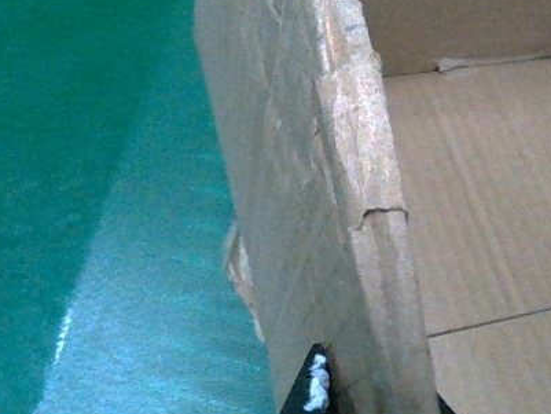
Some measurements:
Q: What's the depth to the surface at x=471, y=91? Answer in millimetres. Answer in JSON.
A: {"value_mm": 320}
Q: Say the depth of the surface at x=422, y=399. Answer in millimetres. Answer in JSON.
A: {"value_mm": 66}
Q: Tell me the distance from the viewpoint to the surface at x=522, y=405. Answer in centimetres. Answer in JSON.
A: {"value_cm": 23.2}
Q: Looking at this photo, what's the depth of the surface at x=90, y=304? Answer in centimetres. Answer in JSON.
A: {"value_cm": 25.0}
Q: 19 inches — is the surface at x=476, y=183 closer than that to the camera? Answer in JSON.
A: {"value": true}
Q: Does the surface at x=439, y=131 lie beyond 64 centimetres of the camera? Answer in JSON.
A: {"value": false}
